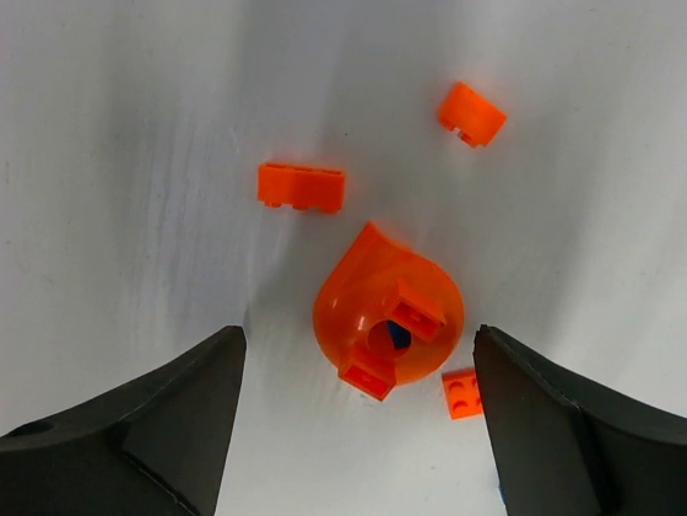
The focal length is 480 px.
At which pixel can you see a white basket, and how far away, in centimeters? not in frame
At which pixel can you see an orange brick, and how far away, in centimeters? (301, 186), 13.5 cm
